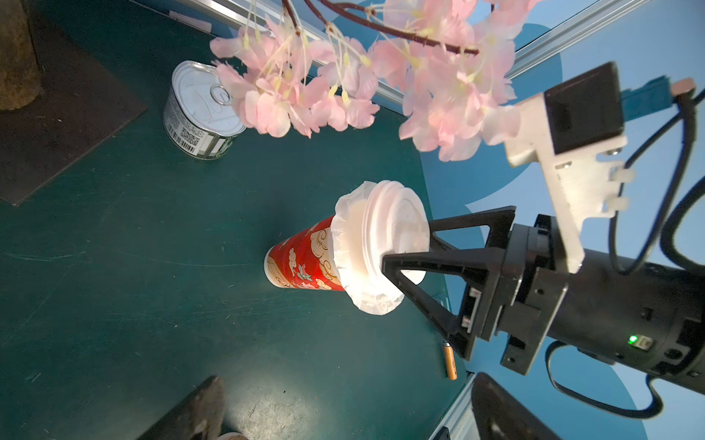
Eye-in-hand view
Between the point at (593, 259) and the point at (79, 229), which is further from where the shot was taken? the point at (79, 229)
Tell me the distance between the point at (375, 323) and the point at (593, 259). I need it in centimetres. 36.3 cm
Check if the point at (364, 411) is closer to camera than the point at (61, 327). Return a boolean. false
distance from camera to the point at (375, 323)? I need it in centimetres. 46.7 cm
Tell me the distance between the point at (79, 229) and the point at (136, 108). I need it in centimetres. 12.9 cm
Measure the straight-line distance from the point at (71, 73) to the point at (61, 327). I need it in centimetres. 21.8 cm
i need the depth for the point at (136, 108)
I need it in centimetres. 26.2 cm
